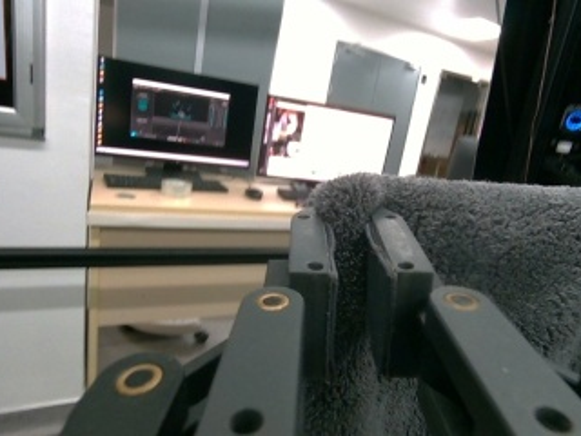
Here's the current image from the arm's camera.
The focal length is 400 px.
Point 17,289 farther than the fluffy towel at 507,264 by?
1.01 m
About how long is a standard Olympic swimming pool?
50 metres
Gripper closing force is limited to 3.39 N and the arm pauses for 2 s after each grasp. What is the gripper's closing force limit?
3.39 N
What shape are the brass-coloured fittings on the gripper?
Round, like rings
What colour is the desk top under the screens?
The desk top is a light wood colour.
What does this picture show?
A robot gripper holds a fluffy grey cloth in a room with a desk and two lit monitors in the background.
